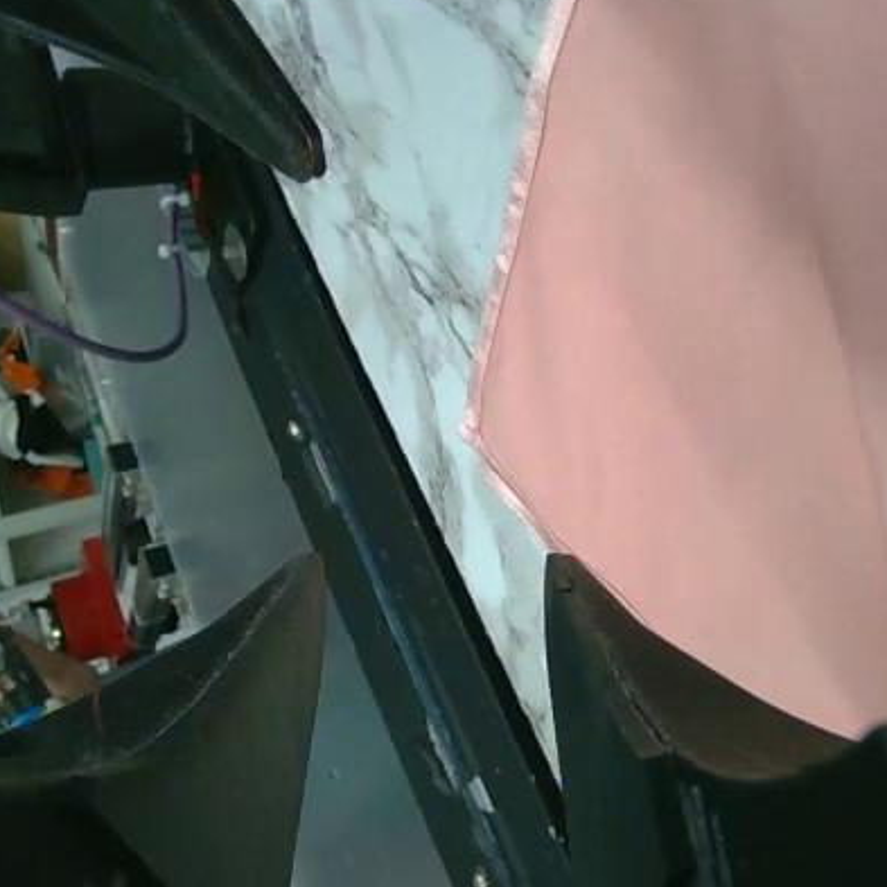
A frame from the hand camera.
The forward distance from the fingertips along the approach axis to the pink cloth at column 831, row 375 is 5.3 cm.
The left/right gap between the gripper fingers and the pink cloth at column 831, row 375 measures 8.4 cm right.
